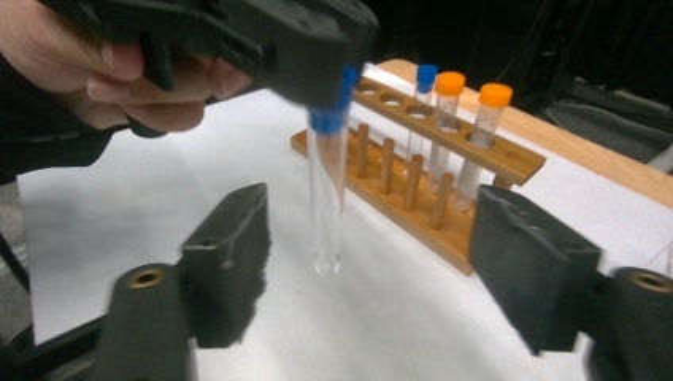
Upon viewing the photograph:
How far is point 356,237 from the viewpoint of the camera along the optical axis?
30.7cm

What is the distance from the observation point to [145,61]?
5.03 inches

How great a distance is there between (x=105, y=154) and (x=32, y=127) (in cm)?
24.1

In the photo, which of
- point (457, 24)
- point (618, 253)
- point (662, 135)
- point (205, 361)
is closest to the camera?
point (205, 361)

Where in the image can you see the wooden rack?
(445,215)

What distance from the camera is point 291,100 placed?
0.102m

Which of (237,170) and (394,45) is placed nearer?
(237,170)

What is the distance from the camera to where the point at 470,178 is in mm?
287

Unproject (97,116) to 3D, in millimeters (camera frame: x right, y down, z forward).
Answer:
(-133, -42, 191)

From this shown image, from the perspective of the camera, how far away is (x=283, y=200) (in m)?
0.342

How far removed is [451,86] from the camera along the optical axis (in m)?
0.257

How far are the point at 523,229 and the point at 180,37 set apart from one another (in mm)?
105

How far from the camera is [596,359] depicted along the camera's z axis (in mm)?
65

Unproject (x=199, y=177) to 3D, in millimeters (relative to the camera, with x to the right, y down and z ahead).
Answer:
(-147, -15, 371)

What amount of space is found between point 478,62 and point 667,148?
878 mm

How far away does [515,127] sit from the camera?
47.7 centimetres

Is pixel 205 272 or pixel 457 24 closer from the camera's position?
pixel 205 272

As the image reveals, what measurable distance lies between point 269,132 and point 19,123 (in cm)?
27.0
